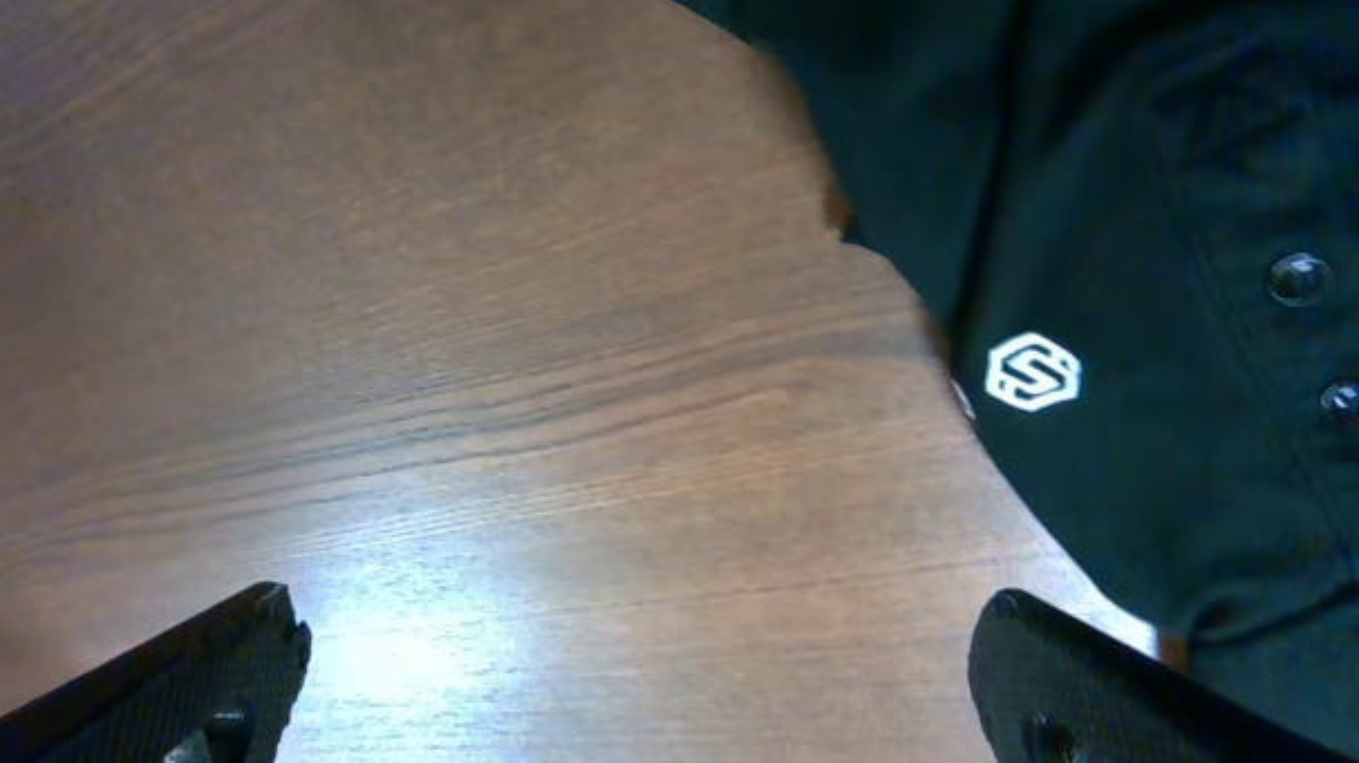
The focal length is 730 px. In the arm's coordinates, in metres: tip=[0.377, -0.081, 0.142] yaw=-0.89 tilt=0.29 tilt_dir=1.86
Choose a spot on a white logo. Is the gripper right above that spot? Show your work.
White logo: pixel (1033, 372)
Spot straight below the gripper: (764, 325)
Gap right in the picture ≈ 0.075 m
Gap up in the picture ≈ -0.001 m
Picture right, in the arm's axes = (cos(yaw), sin(yaw)) = (cos(-0.89), sin(-0.89)) = (0.629, -0.777)
Picture up, in the arm's axes = (-sin(yaw), cos(yaw)) = (0.777, 0.629)
Move = gap right × picture right + gap up × picture up = 0.075 × (0.629, -0.777) + (-0.001) × (0.777, 0.629) = (0.046, -0.059) m
Goal = tip + move = (0.377, -0.081) + (0.046, -0.059) = (0.423, -0.140) m
Length of the move = √(0.046² + (-0.059)²) = 0.075 m
Lined up (within 0.02 m)? 0.075 ≥ 0.02, so no
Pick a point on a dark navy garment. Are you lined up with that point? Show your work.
Dark navy garment: pixel (1086, 110)
Spot straight below the gripper: (764, 325)
Gap right in the picture ≈ 0.073 m
Gap up in the picture ≈ 0.065 m
Picture right, in the arm's axes = (cos(yaw), sin(yaw)) = (cos(-0.89), sin(-0.89)) = (0.629, -0.777)
Picture up, in the arm's axes = (-sin(yaw), cos(yaw)) = (0.777, 0.629)
Move = gap right × picture right + gap up × picture up = 0.073 × (0.629, -0.777) + 0.065 × (0.777, 0.629) = (0.096, -0.016) m
Goal = tip + move = (0.377, -0.081) + (0.096, -0.016) = (0.473, -0.097) m
Length of the move = √(0.096² + (-0.016)²) = 0.097 m
Lined up (within 0.02 m)? 0.097 ≥ 0.02, so no
